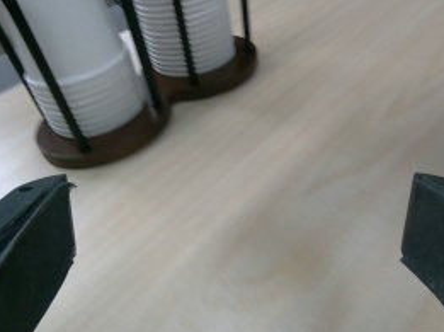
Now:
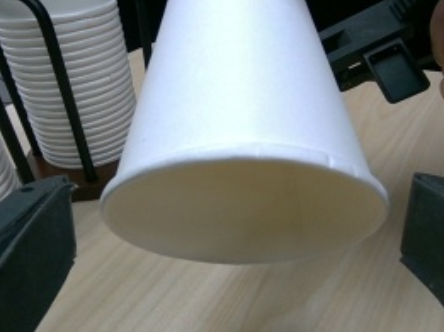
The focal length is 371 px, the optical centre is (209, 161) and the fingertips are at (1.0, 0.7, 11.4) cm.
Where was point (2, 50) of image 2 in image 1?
out of view
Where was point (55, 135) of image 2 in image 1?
[166, 47]
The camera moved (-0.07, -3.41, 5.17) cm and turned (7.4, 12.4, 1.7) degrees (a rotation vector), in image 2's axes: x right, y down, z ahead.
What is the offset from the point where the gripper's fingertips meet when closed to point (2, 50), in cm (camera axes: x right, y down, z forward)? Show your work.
Match in image 1: out of view, so can't triangulate
Depth by eye ≈ 22.3 cm
Right of the camera ≈ -12.6 cm
Down from the camera ≈ -6.8 cm
From the fingertips = (right, down, depth) − fingertips = (-12.6, -6.8, 22.3) − (1.0, 0.7, 11.4) = (-13.6, -7.5, 10.9) cm
Between the fingers? no
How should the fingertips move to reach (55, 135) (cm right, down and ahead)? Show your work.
Match in image 1: (166, 47)
Lens distortion: small
Corrected for the turn = (166, 47) rotated by (-7.4, -12.4, -1.7) degrees = (81, 96)
Shift in y = 96 − 135 = -39 px
Pixels from centre = 96 − 161 = -65 px
Depth = (focal length × move down − pixels from centre × move ahead) ÷ shift = (371 × (-3.41) − (-65) × 5.17) ÷ (-39) = (-1265.11 − (-336.05)) ÷ (-39) = -929.06 ÷ (-39) = 23.8 cm
Right of the camera = (x − centre x) × depth ÷ focal length = (55 − 209) × 23.8 ÷ 371 = -9.9 cm
Down from the camera = (y − centre y) × depth ÷ focal length = (135 − 161) × 23.8 ÷ 371 = -1.7 cm
From the fingertips = (right, down, depth) − fingertips = (-9.9, -1.7, 23.8) − (1.0, 0.7, 11.4) = (-10.9, -2.4, 12.4) cm
Between the fingers? no
